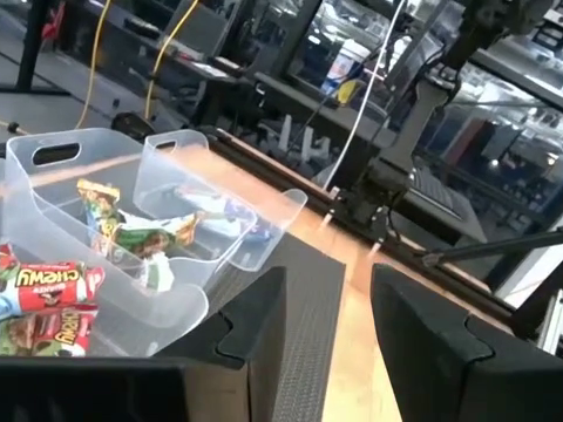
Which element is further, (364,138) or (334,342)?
(364,138)

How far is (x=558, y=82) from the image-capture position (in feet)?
10.126

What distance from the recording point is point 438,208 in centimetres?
105.0

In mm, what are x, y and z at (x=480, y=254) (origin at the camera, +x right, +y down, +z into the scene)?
(377, 83, 713)

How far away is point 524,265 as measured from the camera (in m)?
3.371

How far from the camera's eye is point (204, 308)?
0.240 m

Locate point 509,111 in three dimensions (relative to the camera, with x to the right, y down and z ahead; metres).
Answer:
(1.969, -0.856, 3.244)

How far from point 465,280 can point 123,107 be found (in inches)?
124.89

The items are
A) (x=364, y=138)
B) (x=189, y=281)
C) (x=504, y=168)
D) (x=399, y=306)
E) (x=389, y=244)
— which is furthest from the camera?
(x=504, y=168)

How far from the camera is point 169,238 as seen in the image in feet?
1.202

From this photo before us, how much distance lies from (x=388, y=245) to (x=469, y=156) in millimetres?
3117

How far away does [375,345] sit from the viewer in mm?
455

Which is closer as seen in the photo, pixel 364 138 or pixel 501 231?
pixel 364 138

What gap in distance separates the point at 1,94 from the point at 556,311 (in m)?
3.100

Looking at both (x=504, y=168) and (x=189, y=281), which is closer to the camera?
(x=189, y=281)

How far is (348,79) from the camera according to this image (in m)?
1.364

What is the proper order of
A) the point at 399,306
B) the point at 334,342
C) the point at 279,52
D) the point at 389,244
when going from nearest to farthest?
the point at 399,306 → the point at 334,342 → the point at 389,244 → the point at 279,52

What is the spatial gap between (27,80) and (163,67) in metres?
1.404

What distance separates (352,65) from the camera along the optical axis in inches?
53.58

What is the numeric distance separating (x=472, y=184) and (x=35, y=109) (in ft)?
11.706

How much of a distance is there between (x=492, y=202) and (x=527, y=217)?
0.332 m

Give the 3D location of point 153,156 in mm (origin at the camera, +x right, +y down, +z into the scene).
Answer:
(-146, -62, 433)

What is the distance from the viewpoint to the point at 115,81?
11.635 ft
